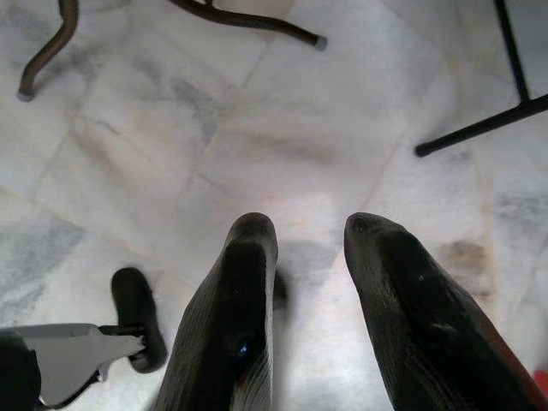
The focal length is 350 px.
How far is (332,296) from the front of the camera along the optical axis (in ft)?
2.063

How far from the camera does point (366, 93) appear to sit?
2.163 feet

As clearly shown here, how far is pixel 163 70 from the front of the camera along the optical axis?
68.3 cm

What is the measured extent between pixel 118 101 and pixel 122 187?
0.571 feet

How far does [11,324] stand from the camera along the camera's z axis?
644 mm

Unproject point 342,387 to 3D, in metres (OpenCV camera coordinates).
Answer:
(0.123, 0.330, 0.615)

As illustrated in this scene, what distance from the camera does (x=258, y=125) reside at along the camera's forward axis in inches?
25.98

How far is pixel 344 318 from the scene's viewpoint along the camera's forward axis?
2.049 feet

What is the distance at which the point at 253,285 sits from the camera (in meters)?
0.064

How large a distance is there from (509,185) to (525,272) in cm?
16.6

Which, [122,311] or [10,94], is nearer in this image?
[122,311]

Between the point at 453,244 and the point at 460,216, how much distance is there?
54 millimetres

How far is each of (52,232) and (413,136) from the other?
2.348 feet

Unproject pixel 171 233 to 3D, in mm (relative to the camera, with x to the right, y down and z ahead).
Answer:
(-192, 57, 649)

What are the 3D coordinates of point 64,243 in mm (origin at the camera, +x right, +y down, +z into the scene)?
(-401, 78, 658)

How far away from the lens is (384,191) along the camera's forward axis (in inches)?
25.36

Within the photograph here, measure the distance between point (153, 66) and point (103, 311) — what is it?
19.06 inches

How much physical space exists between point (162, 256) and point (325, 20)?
0.559 metres

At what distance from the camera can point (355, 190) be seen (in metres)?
0.645
